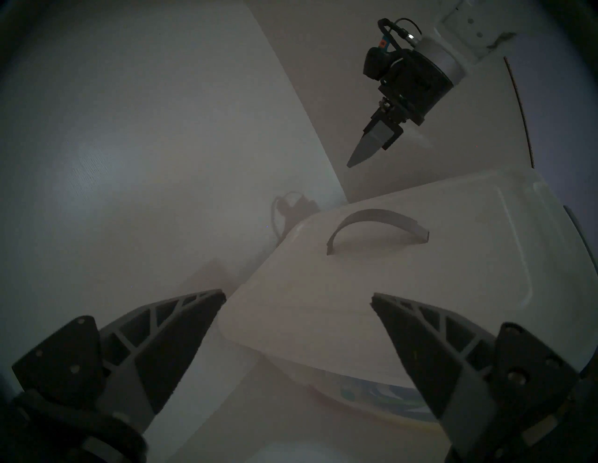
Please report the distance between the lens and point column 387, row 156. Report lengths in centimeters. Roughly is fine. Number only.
62

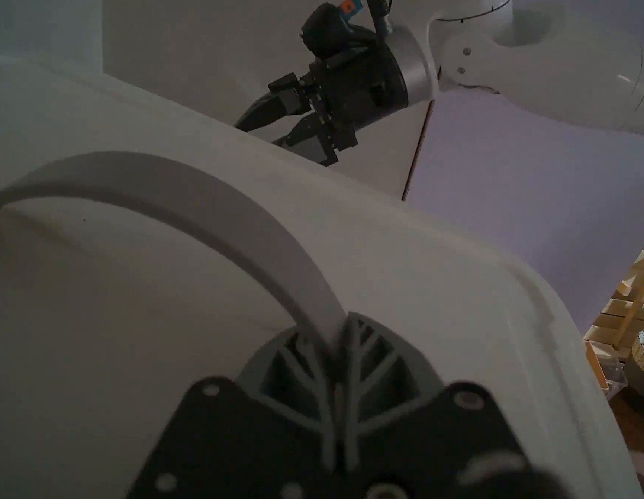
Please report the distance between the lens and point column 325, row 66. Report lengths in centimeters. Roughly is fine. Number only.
30

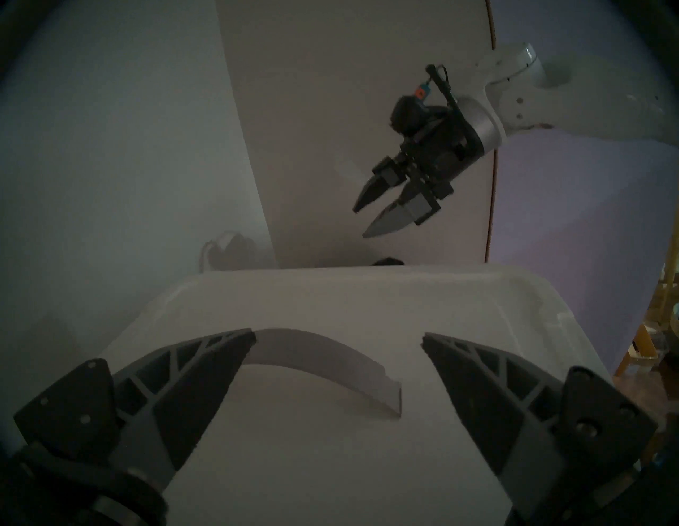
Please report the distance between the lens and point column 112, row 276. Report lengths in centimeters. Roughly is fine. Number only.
33

